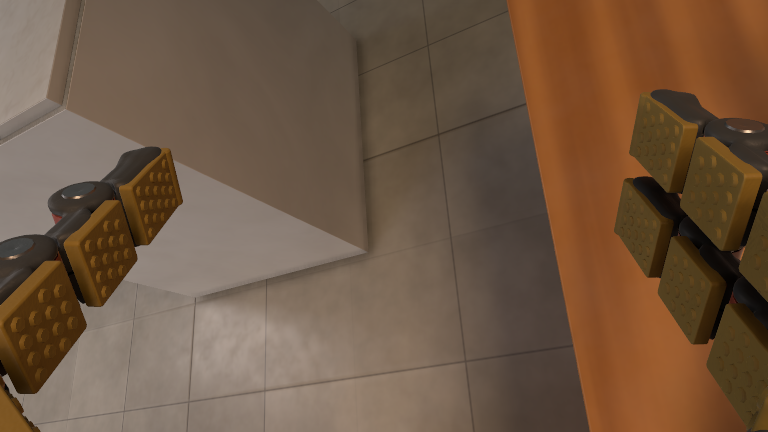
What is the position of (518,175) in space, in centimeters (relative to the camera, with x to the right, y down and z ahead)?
(32.6, -9.8, 137.0)

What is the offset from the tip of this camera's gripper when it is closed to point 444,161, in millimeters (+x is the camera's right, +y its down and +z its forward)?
(155, -130, 1324)

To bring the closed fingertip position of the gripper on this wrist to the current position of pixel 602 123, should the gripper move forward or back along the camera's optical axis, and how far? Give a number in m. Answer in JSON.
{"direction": "forward", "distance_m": 0.208}

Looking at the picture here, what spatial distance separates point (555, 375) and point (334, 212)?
2.102 feet

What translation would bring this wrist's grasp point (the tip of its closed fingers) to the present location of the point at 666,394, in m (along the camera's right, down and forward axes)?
(0.151, 0.112, 0.142)

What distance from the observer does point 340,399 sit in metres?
1.434

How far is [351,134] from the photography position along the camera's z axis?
5.294 feet

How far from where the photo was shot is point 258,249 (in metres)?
1.452

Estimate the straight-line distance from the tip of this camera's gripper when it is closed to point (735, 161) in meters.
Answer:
0.086

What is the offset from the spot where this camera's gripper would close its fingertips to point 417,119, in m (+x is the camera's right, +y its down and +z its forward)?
(0.090, -0.256, 1.413)

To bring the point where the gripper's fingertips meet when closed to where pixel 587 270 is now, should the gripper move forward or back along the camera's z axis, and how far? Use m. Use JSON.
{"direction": "forward", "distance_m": 0.184}

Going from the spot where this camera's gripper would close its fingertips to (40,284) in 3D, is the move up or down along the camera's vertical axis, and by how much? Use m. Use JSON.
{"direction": "down", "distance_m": 0.027}

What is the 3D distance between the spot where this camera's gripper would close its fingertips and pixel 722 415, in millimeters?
244

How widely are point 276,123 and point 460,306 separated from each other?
1.994 ft

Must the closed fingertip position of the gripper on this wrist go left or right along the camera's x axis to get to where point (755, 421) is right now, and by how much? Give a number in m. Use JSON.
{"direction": "right", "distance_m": 0.038}

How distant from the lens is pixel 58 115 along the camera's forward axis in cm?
85.8

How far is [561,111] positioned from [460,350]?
99.4cm

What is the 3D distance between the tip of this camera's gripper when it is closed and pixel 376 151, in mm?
1464

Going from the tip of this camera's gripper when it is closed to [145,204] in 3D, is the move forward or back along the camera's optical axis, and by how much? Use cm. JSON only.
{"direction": "back", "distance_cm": 1.9}

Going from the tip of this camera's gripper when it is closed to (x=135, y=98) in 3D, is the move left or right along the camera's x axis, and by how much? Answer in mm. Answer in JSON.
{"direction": "left", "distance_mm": 427}
